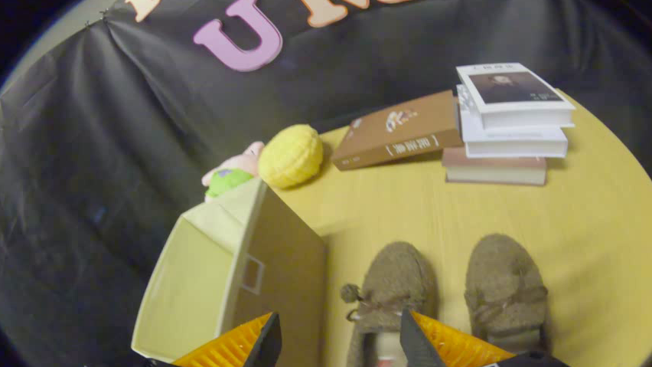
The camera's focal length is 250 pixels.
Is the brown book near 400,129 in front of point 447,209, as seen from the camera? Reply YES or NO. NO
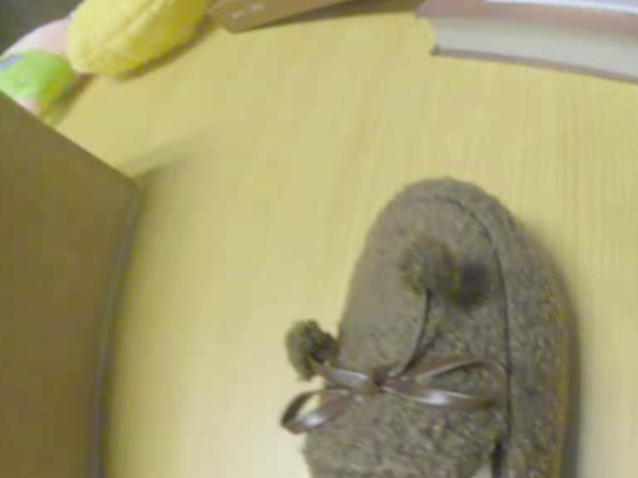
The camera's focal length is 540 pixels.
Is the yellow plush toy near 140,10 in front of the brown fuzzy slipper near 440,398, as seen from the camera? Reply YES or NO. NO
